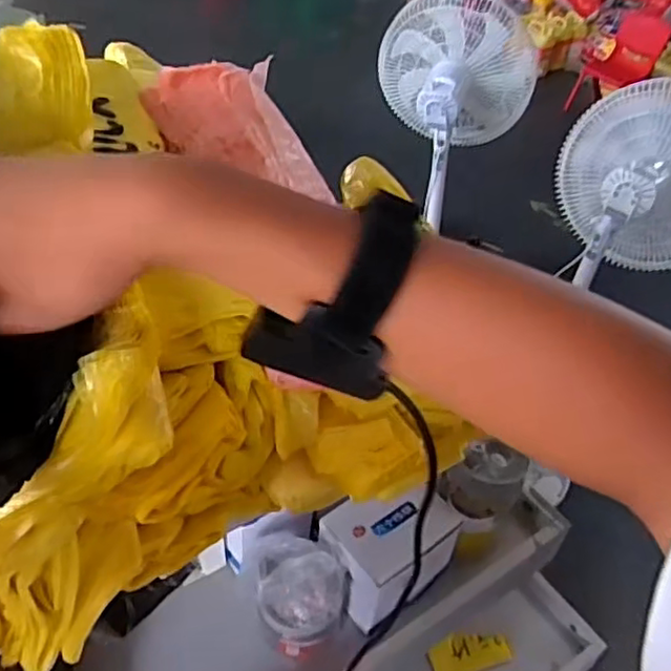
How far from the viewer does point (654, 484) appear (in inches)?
10.68

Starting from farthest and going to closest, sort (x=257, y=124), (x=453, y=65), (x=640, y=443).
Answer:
(x=453, y=65), (x=257, y=124), (x=640, y=443)

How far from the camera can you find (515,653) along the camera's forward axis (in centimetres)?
112.2

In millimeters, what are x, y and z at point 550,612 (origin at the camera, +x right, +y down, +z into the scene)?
(357, 461, 1119)

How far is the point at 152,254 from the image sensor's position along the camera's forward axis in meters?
0.25

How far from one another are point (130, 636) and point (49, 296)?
569 millimetres

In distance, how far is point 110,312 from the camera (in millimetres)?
316

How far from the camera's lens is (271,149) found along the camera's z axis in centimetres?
49.1

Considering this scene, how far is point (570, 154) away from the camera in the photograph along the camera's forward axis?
5.623ft

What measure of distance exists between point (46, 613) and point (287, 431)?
0.525ft

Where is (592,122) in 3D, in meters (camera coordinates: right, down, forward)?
(0.627, -0.519, 1.652)

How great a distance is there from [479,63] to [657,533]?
1827 mm

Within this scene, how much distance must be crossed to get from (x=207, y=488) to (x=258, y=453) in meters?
0.04

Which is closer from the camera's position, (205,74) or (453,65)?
(205,74)

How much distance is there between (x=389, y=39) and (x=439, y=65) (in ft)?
0.59

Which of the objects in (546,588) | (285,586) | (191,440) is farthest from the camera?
(546,588)

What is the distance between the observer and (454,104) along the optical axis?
179.6 centimetres

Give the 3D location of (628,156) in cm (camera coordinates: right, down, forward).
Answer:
(70.9, -43.2, 164.2)

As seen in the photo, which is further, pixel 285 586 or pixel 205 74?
pixel 285 586

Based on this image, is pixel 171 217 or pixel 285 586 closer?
pixel 171 217

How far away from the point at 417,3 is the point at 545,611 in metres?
1.56

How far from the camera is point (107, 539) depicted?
36.3cm

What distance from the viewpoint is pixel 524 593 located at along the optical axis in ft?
3.65
